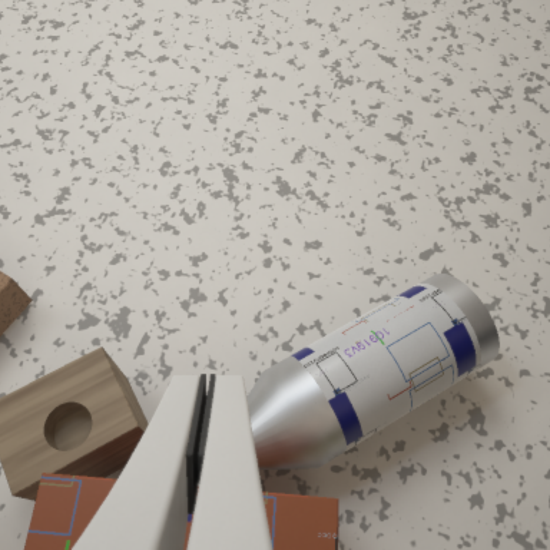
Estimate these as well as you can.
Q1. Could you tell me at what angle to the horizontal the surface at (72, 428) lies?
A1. 0°

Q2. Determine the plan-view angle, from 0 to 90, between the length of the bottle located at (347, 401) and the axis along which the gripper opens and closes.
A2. 30°

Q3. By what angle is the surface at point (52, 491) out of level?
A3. 0°

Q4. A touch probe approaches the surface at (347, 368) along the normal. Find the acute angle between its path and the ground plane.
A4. 86°

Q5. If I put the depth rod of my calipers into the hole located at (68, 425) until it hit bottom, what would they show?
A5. 1.7cm

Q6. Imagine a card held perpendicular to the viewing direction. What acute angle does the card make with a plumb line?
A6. 63°

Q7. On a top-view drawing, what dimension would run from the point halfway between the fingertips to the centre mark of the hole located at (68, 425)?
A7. 10.3cm

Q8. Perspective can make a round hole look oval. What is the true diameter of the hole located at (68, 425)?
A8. 2.8cm

